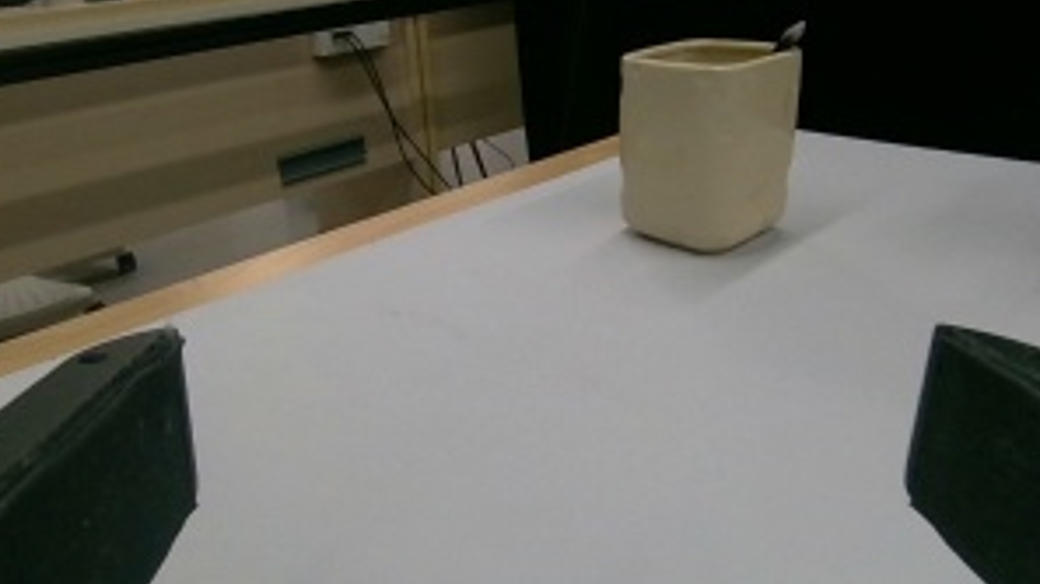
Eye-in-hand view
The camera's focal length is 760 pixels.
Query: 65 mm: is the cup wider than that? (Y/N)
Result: Y.
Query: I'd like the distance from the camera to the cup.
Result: 408 mm.
